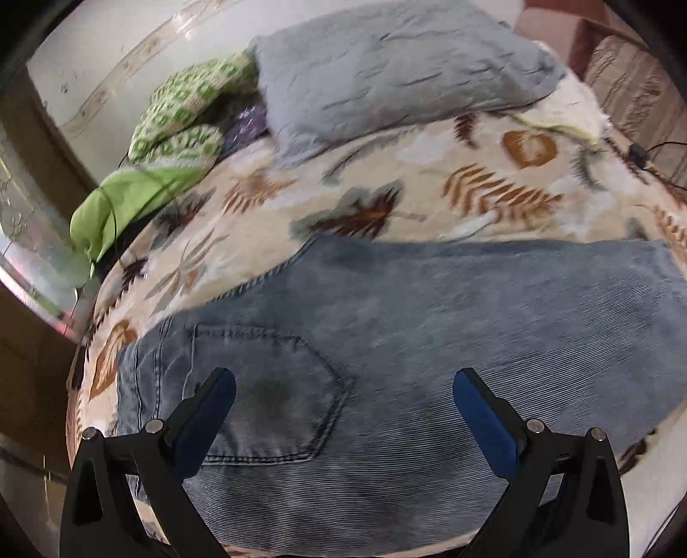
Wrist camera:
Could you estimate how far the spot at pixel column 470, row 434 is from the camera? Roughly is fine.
13 cm
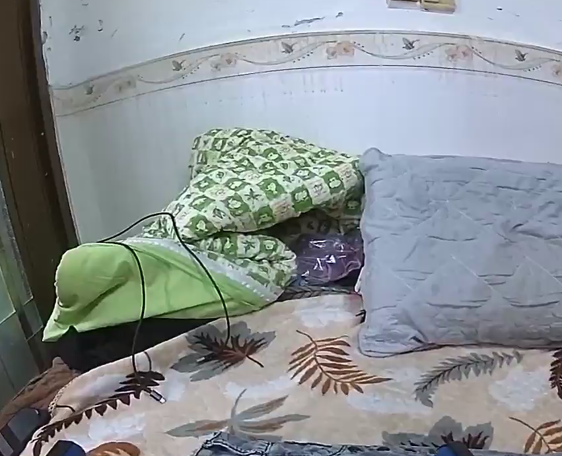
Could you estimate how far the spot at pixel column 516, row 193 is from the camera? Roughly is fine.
68 cm
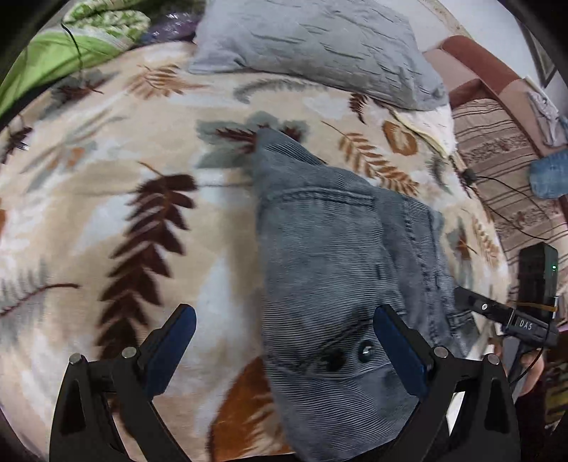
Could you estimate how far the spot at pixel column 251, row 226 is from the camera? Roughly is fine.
18 cm
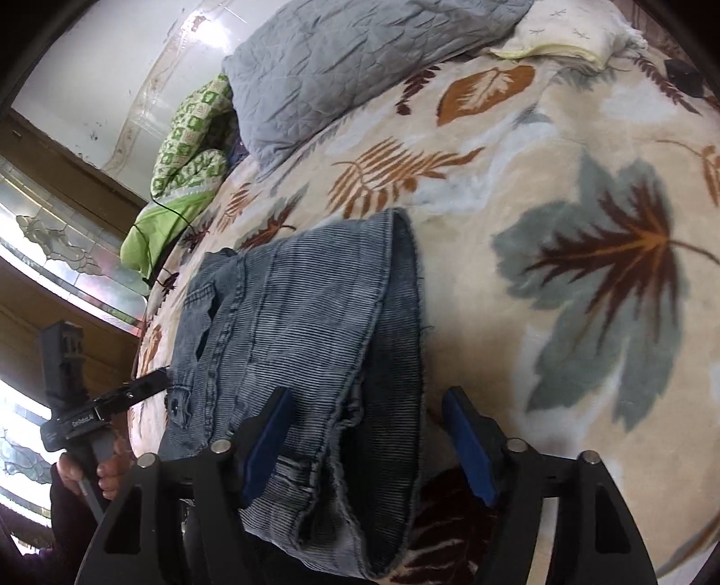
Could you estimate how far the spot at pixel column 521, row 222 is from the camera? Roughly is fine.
12 cm
